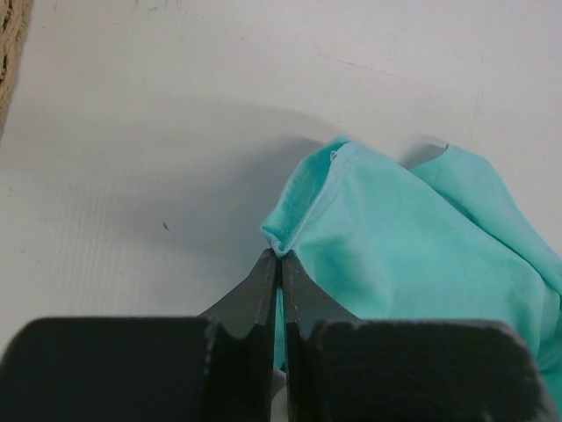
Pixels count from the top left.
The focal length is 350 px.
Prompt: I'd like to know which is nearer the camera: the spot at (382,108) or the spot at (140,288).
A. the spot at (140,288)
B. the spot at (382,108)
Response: A

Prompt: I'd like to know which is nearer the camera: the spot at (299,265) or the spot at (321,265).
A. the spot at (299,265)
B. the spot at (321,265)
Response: A

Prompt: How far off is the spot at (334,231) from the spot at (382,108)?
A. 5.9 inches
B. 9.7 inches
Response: A

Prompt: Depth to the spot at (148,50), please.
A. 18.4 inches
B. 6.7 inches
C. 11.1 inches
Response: C

